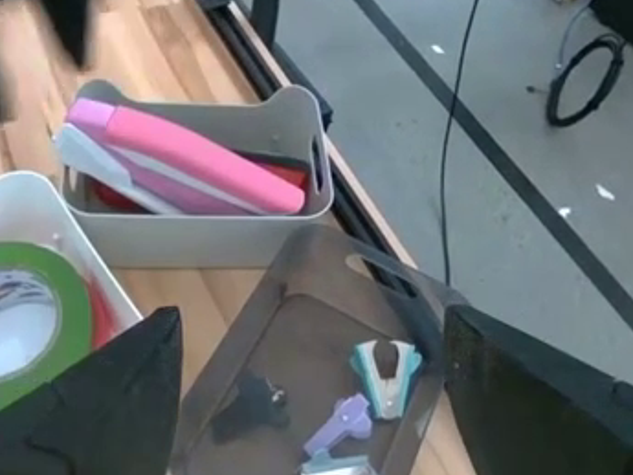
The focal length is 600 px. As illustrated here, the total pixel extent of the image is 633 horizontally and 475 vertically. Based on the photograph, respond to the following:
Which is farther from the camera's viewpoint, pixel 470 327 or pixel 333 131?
pixel 333 131

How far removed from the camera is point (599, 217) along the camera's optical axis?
1.776 metres

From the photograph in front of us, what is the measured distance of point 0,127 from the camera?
0.514 m

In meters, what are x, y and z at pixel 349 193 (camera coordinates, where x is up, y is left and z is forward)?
(0.039, -0.028, 0.526)

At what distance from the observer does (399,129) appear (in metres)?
1.832

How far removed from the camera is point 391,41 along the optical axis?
81.63 inches

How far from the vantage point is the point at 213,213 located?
17.07 inches

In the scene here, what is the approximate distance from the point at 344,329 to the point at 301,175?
0.129 meters

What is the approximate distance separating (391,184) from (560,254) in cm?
49.0

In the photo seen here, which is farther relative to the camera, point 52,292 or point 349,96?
point 349,96

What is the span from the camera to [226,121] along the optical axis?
0.514 m

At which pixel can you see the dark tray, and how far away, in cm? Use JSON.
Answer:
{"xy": [415, 419], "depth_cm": 42.0}

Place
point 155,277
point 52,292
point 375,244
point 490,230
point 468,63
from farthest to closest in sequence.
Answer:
point 468,63 > point 490,230 > point 375,244 > point 155,277 > point 52,292

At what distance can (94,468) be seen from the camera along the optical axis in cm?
6.1

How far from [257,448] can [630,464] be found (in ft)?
1.197

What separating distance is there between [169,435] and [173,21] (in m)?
0.623

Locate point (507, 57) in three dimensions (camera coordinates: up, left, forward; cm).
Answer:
(63.3, -66.4, 213.5)

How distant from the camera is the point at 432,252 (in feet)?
5.236
